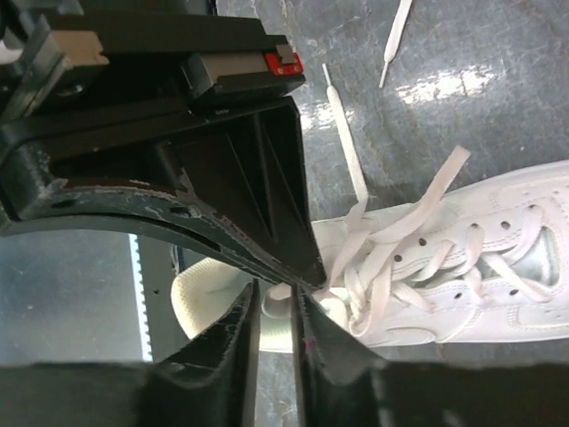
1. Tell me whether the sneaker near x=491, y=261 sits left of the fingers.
No.
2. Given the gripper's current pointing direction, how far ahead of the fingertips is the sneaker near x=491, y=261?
0.028 metres.
